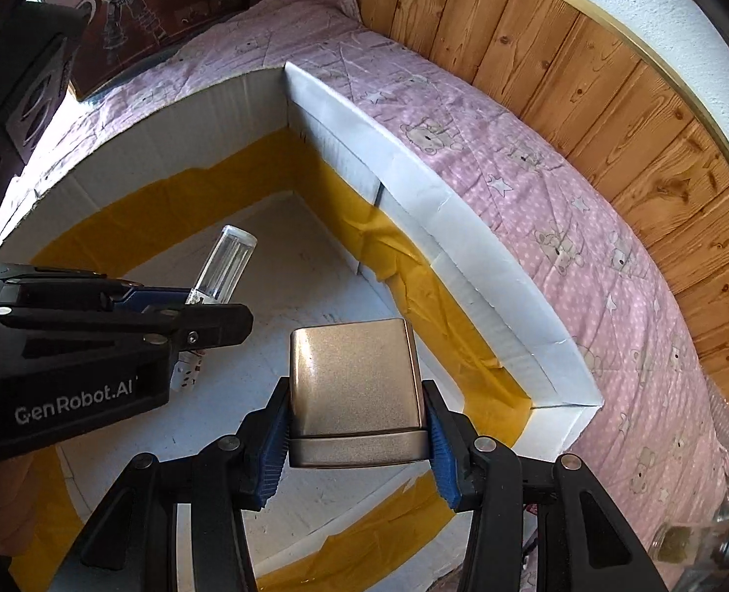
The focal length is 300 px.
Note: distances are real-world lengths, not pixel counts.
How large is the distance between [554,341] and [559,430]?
0.034 m

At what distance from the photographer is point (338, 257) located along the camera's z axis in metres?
0.218

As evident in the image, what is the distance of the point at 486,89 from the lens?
354 mm

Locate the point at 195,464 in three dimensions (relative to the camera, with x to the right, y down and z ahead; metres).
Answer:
(-0.044, 0.044, 0.061)

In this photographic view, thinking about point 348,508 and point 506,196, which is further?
point 506,196

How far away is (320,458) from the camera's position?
8.7cm

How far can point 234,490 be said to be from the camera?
0.192 ft

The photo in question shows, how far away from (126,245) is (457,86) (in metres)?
0.437

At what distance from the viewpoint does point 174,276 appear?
0.196 meters

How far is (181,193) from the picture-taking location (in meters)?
0.155

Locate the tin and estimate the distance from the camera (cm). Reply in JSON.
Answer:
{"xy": [357, 388], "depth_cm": 9.7}

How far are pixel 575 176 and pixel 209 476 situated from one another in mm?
455

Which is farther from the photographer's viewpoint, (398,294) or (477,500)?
(398,294)

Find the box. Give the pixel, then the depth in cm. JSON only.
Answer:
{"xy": [456, 250], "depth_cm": 10.9}

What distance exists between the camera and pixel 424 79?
33.9 cm

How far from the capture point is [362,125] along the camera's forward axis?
0.117 metres

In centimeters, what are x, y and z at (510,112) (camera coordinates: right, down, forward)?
(21.0, -26.4, 34.0)

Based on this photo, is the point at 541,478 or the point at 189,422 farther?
the point at 189,422

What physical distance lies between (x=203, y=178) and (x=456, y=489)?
0.199 metres
